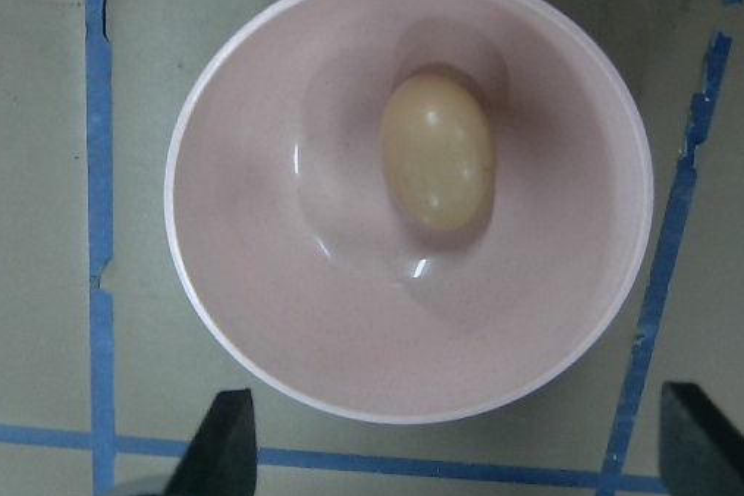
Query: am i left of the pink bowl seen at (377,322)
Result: No
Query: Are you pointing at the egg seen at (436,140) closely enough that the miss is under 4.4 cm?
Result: No
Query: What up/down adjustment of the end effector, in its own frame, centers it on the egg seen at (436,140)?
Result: Move 5.8 cm up.
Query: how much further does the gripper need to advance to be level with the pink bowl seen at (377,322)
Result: 9.0 cm more.
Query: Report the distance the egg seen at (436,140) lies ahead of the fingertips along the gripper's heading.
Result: 7.3 cm in the pointing direction.
